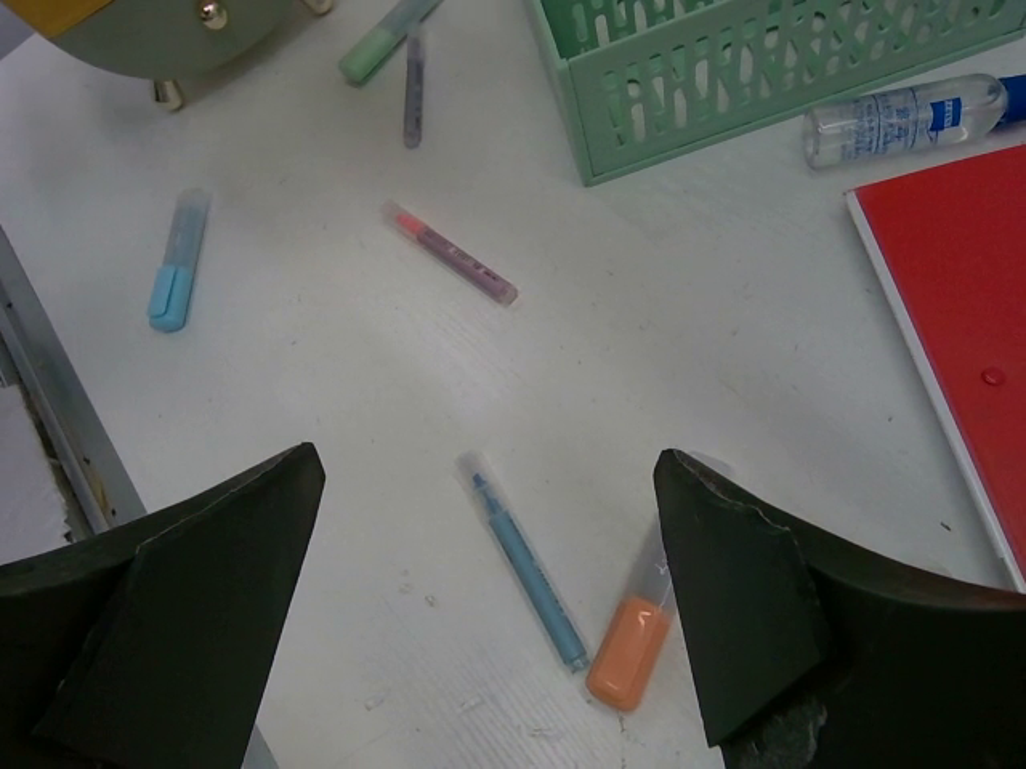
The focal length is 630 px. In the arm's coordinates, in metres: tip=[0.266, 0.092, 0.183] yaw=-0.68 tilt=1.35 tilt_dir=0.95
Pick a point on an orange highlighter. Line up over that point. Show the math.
Orange highlighter: at (626, 664)
Spot straight below the gripper: (587, 580)
Error right in the picture ≈ 0.017 m
Error up in the picture ≈ -0.037 m
Picture right, in the arm's axes = (cos(yaw), sin(yaw)) = (cos(-0.68), sin(-0.68)) = (0.778, -0.629)
Picture up, in the arm's axes = (-sin(yaw), cos(yaw)) = (0.629, 0.778)
Move = error right · picture right + error up · picture up = 0.017 · (0.778, -0.629) + (-0.037) · (0.629, 0.778) = (-0.010, -0.039) m
Target = tip + move = (0.266, 0.092) + (-0.010, -0.039) = (0.256, 0.053) m
Distance to move = √((-0.010)² + (-0.039)²) = 0.040 m
Already lined up (within 0.02 m)? 0.040 ≥ 0.02, so no
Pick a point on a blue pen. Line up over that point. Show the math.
Blue pen: at (525, 564)
Spot straight below the gripper: (587, 580)
Error right in the picture ≈ -0.028 m
Error up in the picture ≈ 0.008 m
Picture right, in the arm's axes = (cos(yaw), sin(yaw)) = (cos(-0.68), sin(-0.68)) = (0.778, -0.629)
Picture up, in the arm's axes = (-sin(yaw), cos(yaw)) = (0.629, 0.778)
Move = error right · picture right + error up · picture up = -0.028 · (0.778, -0.629) + 0.008 · (0.629, 0.778) = (-0.017, 0.024) m
Target = tip + move = (0.266, 0.092) + (-0.017, 0.024) = (0.249, 0.116) m
Distance to move = √((-0.017)² + 0.024²) = 0.029 m
Already lined up (within 0.02 m)? 0.029 ≥ 0.02, so no
